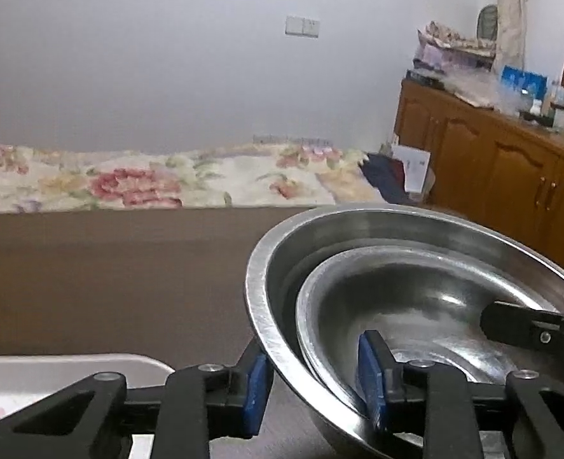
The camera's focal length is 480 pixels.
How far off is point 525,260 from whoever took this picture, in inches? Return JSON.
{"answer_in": 8.6}
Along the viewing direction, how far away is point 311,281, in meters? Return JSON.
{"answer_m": 0.189}
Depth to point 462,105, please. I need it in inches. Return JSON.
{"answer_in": 76.3}
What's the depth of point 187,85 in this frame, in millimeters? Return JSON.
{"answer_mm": 2185}
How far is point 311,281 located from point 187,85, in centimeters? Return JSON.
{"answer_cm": 217.2}
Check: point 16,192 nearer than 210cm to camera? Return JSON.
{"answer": true}
